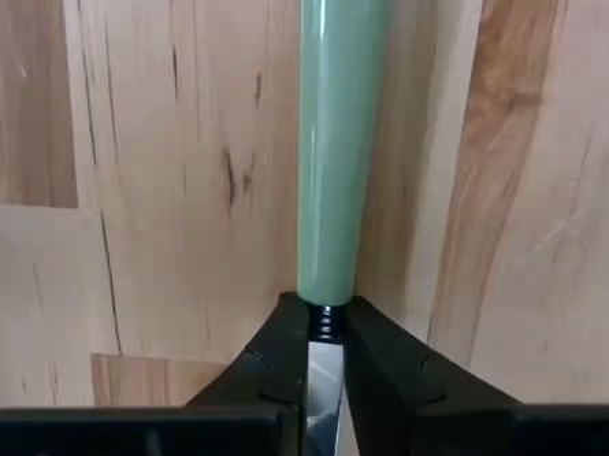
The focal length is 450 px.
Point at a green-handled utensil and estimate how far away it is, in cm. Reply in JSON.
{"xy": [329, 141], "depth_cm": 8.3}
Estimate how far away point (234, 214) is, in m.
0.10
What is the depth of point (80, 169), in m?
0.09
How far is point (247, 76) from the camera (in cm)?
8.6
